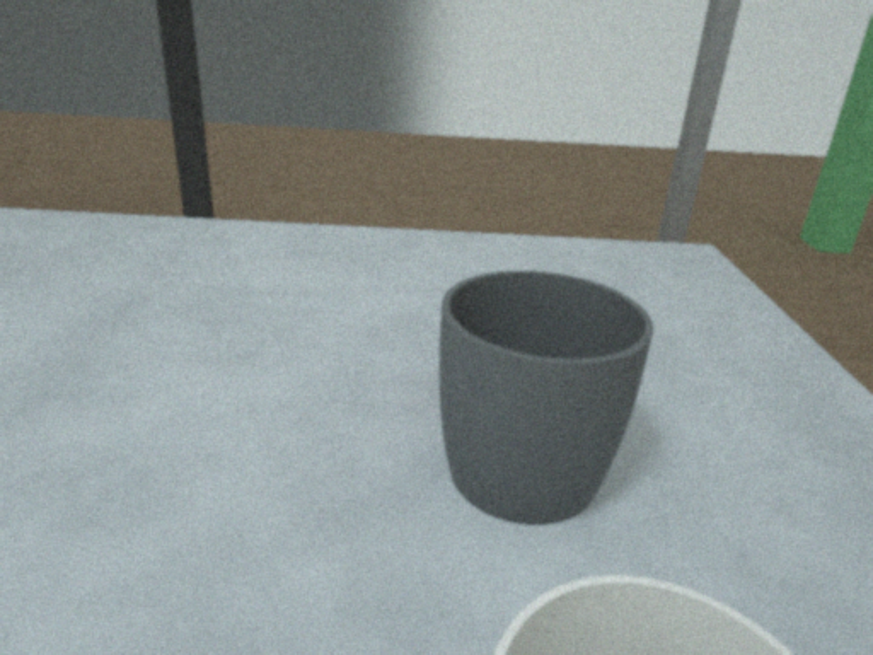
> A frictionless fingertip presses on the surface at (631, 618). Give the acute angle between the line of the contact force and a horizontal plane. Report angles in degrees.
1 degree.
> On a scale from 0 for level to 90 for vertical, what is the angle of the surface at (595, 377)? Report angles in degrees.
90 degrees.
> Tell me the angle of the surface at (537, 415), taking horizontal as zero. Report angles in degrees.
88 degrees.
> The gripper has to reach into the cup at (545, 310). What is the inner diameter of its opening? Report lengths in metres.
0.078 meters.
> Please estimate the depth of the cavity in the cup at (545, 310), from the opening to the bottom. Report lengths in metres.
0.080 meters.
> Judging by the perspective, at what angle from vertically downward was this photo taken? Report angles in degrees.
63 degrees.
